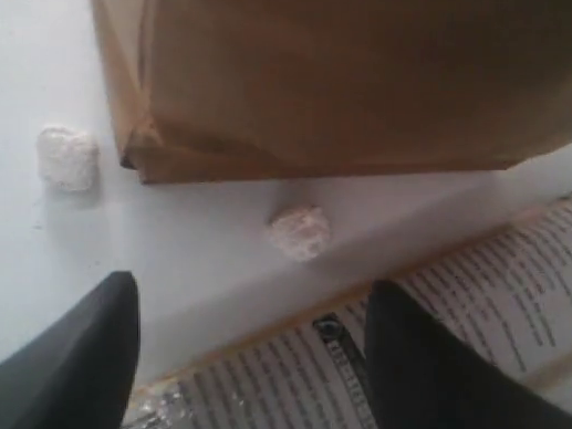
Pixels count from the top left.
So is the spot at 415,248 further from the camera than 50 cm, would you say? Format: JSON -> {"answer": false}
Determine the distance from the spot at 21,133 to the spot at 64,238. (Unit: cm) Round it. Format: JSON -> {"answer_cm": 4}
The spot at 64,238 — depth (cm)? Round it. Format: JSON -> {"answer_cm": 17}
